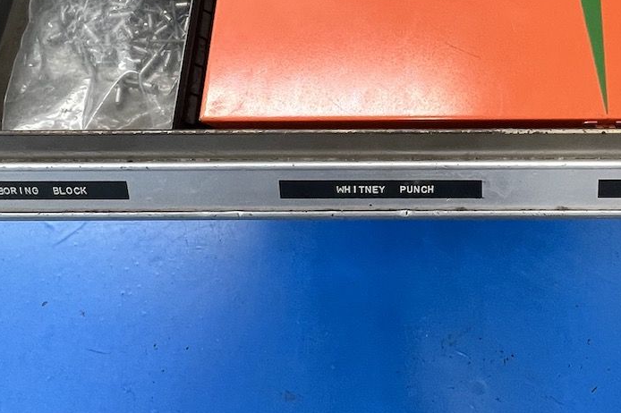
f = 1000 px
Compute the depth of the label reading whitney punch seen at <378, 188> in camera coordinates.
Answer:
65.2 cm or so.
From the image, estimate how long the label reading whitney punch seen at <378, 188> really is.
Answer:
It measures roughly 12.9 cm.
